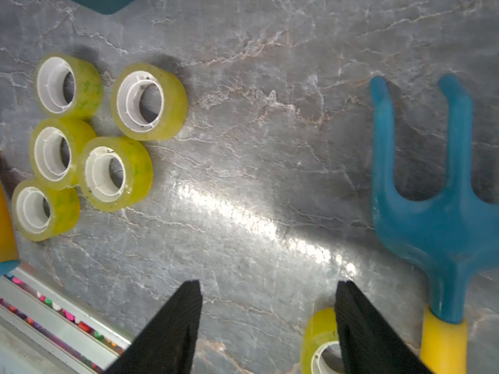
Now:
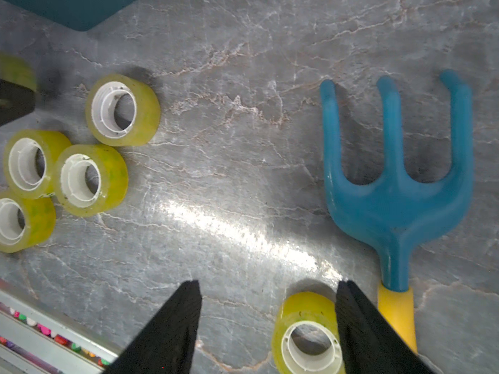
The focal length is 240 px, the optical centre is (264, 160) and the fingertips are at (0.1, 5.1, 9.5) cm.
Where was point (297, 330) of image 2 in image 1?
[329, 349]
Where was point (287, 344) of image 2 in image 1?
[316, 361]
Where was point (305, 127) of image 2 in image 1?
[348, 129]
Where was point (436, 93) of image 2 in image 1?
out of view
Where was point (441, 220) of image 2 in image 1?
out of view
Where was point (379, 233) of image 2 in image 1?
[433, 257]
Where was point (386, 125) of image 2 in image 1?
[452, 136]
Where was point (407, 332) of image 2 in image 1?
[458, 369]
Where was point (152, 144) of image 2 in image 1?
[178, 138]
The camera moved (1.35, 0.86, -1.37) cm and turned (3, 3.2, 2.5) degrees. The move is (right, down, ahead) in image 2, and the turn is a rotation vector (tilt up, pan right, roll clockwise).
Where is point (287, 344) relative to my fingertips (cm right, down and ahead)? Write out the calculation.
Match in image 1: (316, 361)
Lens distortion: small
With the camera's turn undone = (316, 361) rotated by (-3, -3.2, -2.5) degrees = (313, 378)
Shift in y = 378 - 344 = 34 px
Pixels from centre = 378 - 160 = 218 px
Depth = (focal length × move down - pixels from centre × move ahead) / shift = (240 × 0.86 - 218 × (-1.37)) / 34 = (206.4 - (-298.66)) / 34 = 505.06 / 34 = 14.9 cm
Right of the camera ≈ 1.4 cm
Down from the camera ≈ 10.7 cm
From the fingertips = (right, down, depth) - fingertips = (1.4, 10.7, 14.9) - (0.1, 5.1, 9.5) = (1.3, 5.6, 5.4) cm
Between the fingers? no
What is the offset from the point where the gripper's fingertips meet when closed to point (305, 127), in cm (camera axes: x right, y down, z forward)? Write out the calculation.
Match in image 1: (348, 129)
Lens distortion: small
With the camera's turn undone = (348, 129) rotated by (-3, -3.2, -2.5) degrees = (332, 139)
Shift in x = 332 - 305 = 27 px
Pixels from centre = 332 - 264 = 68 px
Depth = (focal length × move right - pixels from centre × move ahead) / shift = (240 × 1.35 - 68 × (-1.37)) / 27 = (324 - (-93.16)) / 27 = 417.16 / 27 = 15.5 cm
Right of the camera = (x - centre x) × depth / focal length = (305 - 264) × 15.5 / 240 = 2.6 cm
Down from the camera = (y - centre y) × depth / focal length = (127 - 160) × 15.5 / 240 = -2.1 cm
From the fingertips = (right, down, depth) - fingertips = (2.6, -2.1, 15.5) - (0.1, 5.1, 9.5) = (2.5, -7.2, 6.0) cm
Between the fingers? no
